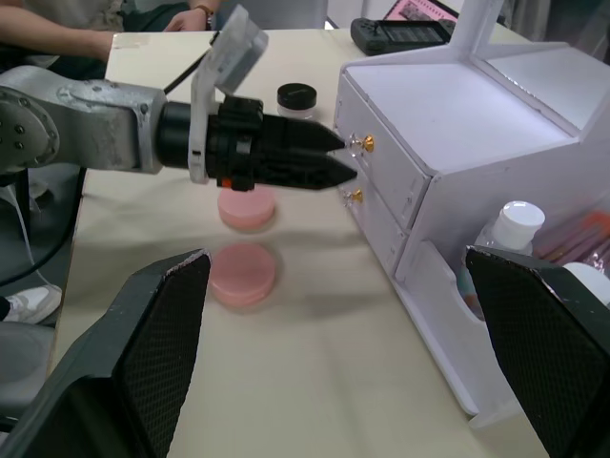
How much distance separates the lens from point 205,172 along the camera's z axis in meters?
0.257

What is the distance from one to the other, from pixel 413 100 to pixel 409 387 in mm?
211

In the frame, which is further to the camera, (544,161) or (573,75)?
(573,75)

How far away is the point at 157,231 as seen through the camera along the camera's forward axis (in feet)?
1.098

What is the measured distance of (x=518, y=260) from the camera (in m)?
0.083

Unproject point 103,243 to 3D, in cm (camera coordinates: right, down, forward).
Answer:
(-17.9, 1.5, 32.1)

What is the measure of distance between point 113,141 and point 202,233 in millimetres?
120

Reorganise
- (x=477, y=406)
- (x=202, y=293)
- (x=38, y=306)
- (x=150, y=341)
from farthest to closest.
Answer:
(x=38, y=306) > (x=477, y=406) > (x=202, y=293) > (x=150, y=341)

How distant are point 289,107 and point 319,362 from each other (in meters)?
0.328

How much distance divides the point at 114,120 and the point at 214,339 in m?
0.161

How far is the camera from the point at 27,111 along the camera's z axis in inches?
8.68

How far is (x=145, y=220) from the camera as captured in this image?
343mm

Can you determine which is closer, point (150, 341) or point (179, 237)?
point (150, 341)

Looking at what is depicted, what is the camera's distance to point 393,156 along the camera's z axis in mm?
267

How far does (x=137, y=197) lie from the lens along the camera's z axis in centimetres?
36.4

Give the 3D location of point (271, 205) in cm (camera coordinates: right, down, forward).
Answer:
(-3.5, -2.0, 35.1)

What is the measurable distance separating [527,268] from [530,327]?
0.012 meters

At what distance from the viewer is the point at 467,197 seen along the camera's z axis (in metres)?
0.243

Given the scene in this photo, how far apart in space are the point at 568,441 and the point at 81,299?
0.311 m

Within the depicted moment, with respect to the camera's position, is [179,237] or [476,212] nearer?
[476,212]

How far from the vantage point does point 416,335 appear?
11.11 inches

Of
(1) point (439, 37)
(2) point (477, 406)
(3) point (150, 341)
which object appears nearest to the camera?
(3) point (150, 341)

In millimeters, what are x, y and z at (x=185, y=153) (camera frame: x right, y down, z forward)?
(-84, -50, 253)
